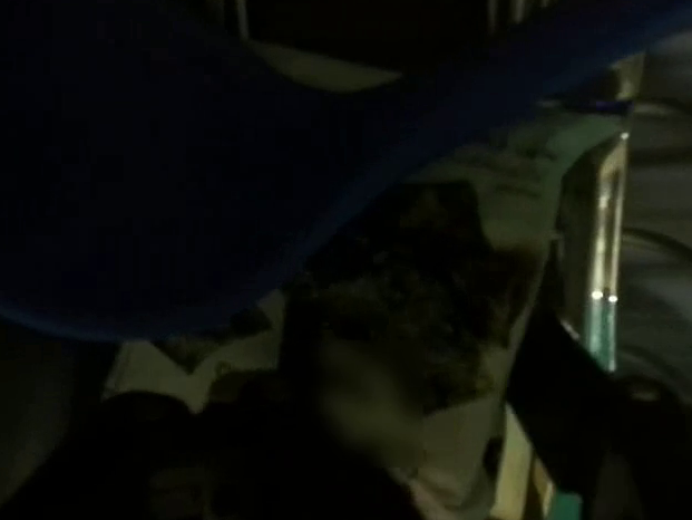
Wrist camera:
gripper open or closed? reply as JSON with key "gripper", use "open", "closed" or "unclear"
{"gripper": "unclear"}
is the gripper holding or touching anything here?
can't tell, too dark
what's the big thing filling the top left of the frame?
a smooth, dark blue curved object
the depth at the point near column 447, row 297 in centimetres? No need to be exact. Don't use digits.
Fifteen centimetres.
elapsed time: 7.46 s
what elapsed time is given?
The elapsed time is 7.46 s.
